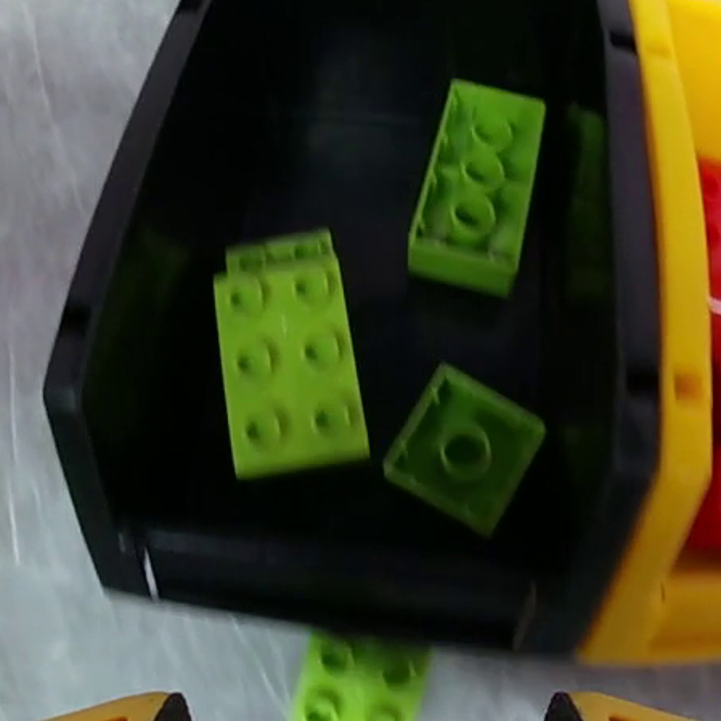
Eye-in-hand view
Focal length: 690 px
Between the black bin located at (310,57) and the green brick located at (474,198), the bigger one in real life is the black bin.
The green brick located at (474,198) sits, compared with the black bin located at (310,57), to the right in the photo.
For the green brick located at (474,198) versus the black bin located at (310,57) in the camera frame, the vertical direction is down.
